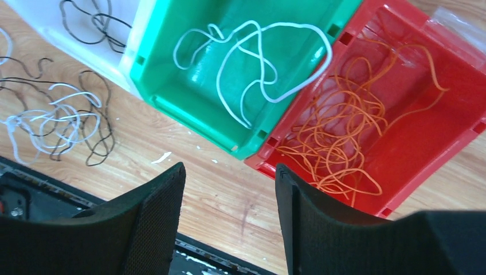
### Which side of the small white scrap at x=166, y=154 would you tap to send it away from the middle of the picture, right or left?
Right

### Which of the gripper's sides, right or left, faces the small white scrap at x=166, y=154 from the wrist camera's view?
Left

